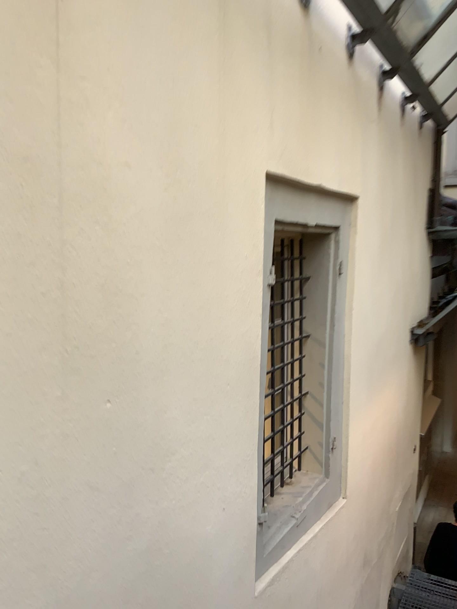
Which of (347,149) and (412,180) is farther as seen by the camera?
(412,180)

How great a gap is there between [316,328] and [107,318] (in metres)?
1.83

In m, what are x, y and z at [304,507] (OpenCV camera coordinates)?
(0.38, 1.03, 2.56)

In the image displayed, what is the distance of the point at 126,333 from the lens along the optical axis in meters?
1.20

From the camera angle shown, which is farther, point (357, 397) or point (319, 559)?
point (357, 397)

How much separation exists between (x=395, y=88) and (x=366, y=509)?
9.02 feet

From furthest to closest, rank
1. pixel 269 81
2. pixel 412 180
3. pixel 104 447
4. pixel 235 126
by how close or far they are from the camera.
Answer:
pixel 412 180 → pixel 269 81 → pixel 235 126 → pixel 104 447

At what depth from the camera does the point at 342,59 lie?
2.39 m

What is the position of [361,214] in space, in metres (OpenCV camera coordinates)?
(0.75, -0.50, 2.86)

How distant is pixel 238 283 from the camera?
1.66 metres

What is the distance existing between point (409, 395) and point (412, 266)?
110cm

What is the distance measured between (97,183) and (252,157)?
2.43 ft

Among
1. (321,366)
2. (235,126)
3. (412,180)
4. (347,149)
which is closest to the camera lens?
(235,126)

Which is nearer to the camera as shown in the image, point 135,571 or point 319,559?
point 135,571

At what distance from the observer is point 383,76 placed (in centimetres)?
288

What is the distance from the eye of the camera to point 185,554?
4.95 feet

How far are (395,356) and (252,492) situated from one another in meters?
2.30

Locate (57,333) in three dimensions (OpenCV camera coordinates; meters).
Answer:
(-0.34, 0.06, 1.01)

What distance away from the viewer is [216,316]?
1.56m

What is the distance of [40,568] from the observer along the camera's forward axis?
1.02m

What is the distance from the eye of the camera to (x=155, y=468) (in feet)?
4.40

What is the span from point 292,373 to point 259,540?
820 mm

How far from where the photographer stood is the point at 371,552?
12.1ft
